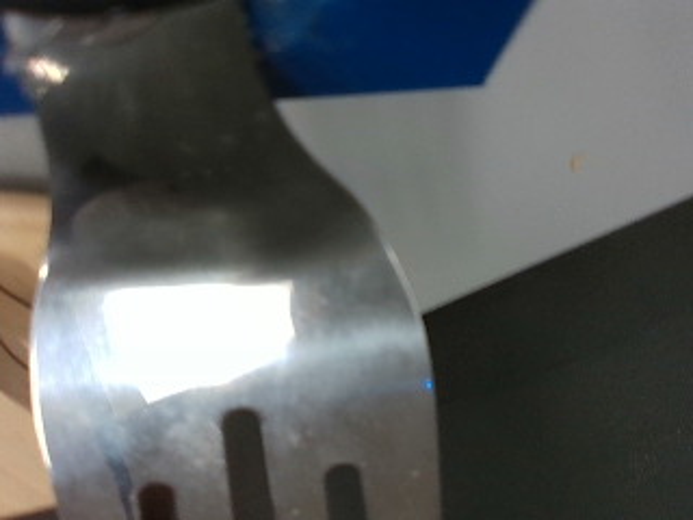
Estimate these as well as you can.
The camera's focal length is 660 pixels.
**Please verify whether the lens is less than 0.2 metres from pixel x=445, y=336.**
No.

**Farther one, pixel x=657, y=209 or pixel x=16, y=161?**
pixel x=657, y=209

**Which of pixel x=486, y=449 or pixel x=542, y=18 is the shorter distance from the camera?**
pixel x=542, y=18

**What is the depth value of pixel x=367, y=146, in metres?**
0.207

